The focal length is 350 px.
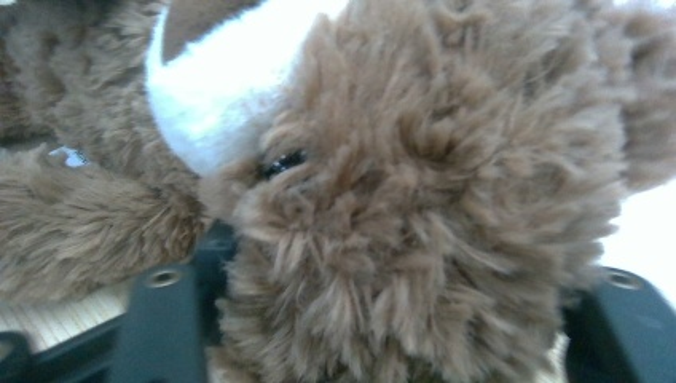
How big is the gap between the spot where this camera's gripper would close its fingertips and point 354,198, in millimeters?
41

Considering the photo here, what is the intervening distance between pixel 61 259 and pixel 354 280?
12.0cm

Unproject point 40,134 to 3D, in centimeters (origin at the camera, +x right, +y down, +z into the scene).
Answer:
(-14.5, -2.8, 16.8)

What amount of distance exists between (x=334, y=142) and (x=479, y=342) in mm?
50

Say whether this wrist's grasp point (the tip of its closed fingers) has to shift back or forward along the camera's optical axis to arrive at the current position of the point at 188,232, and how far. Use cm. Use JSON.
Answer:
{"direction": "forward", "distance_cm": 2.8}

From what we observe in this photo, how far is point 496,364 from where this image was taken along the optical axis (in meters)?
0.067

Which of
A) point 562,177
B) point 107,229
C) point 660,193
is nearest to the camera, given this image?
point 562,177

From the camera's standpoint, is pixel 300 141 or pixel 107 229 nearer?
pixel 300 141

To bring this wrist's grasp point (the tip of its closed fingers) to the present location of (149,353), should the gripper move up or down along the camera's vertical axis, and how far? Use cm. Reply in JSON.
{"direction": "down", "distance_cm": 2.0}

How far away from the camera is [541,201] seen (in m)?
0.067

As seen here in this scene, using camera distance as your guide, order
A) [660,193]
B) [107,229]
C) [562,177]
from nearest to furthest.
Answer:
[562,177]
[107,229]
[660,193]

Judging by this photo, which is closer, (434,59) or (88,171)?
(434,59)

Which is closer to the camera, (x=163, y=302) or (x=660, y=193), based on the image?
(x=163, y=302)

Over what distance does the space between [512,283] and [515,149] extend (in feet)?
0.086

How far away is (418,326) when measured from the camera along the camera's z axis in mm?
68

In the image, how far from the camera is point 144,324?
61mm

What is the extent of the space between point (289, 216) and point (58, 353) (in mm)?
50

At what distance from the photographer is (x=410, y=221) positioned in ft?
0.229

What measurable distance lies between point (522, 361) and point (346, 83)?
66 millimetres

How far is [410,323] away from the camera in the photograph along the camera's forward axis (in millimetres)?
68

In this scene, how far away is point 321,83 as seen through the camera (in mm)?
75

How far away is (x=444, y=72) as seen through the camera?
0.227ft

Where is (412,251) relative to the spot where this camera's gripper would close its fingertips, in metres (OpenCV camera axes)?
(0.006, 0.006, -0.043)

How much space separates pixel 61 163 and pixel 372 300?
16.4cm

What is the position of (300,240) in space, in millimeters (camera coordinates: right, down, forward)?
(-8, 10, 73)

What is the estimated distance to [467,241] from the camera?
6.9 cm

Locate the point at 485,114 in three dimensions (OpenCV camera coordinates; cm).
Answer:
(2.9, -1.5, 6.8)
